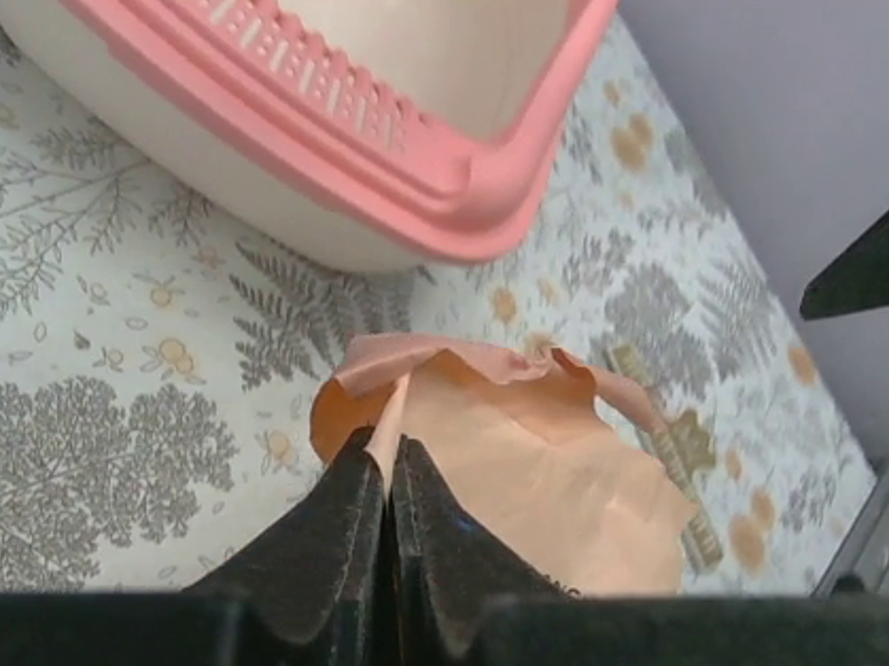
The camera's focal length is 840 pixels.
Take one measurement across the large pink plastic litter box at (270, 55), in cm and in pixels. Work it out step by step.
Physical size ≈ 25.0 cm
Opposite edges: (30, 55), (590, 55)
Size in pixels = 590 − 30 = 560 px
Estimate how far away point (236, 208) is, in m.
0.368
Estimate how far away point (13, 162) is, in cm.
33.1
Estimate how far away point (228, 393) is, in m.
0.353
